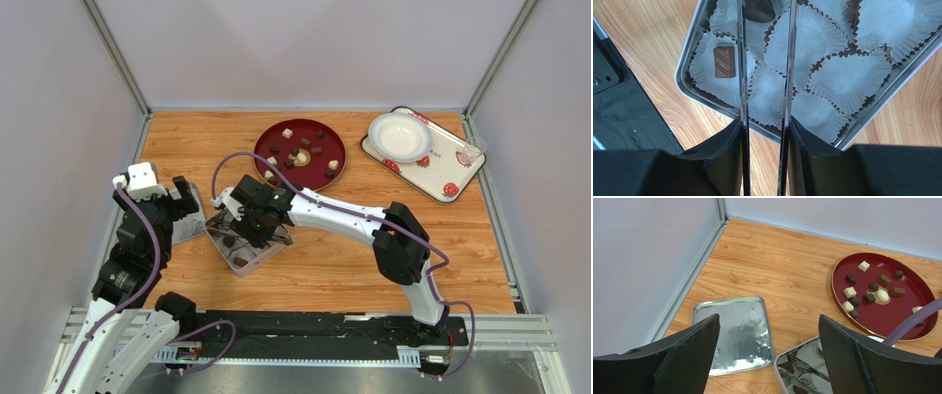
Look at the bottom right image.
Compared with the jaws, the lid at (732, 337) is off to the left.
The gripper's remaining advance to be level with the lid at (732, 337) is 120 mm.
